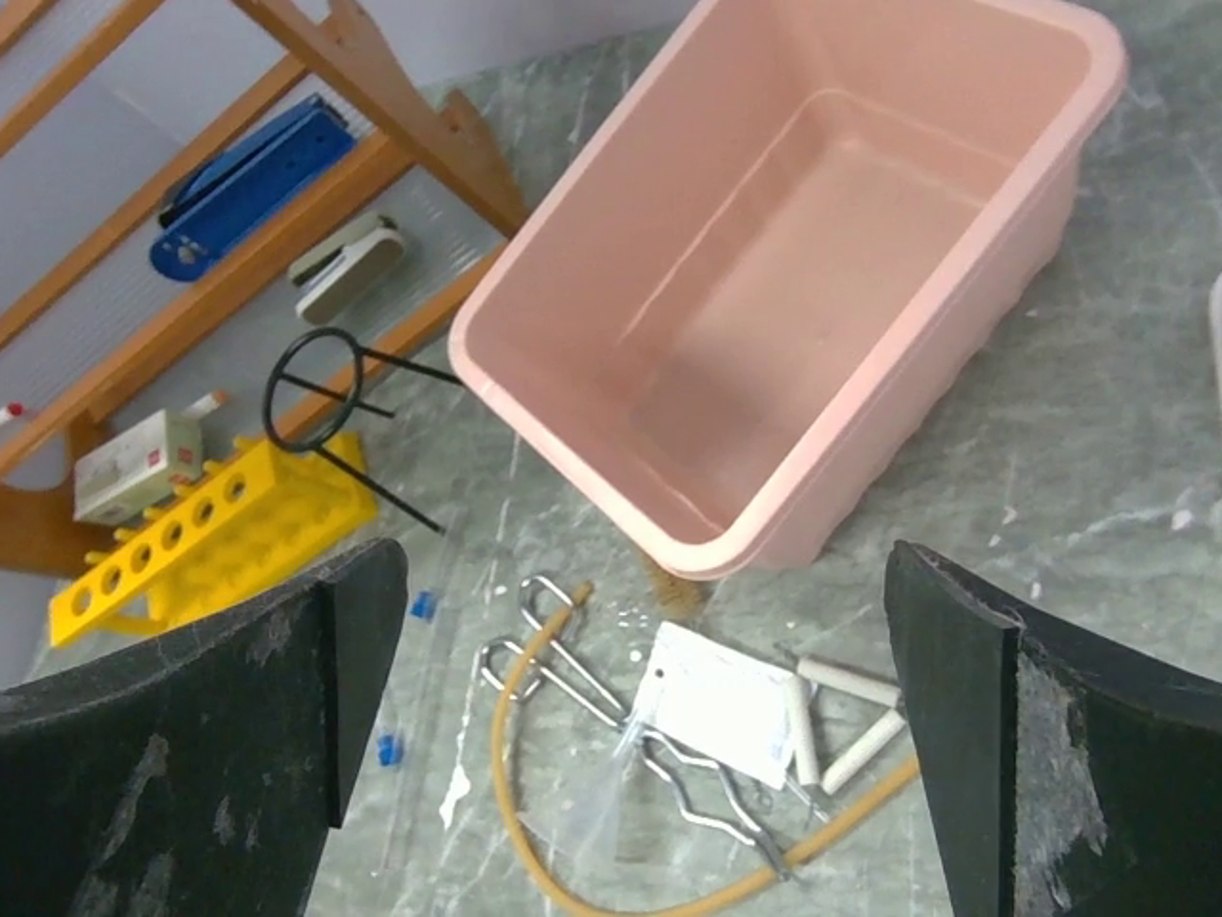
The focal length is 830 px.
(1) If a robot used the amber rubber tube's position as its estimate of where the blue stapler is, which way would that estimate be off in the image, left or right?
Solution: right
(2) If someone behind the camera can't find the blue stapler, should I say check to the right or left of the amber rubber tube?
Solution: left
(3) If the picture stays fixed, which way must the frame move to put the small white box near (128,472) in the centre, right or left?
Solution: left
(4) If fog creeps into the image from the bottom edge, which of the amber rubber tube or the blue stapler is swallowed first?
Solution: the amber rubber tube
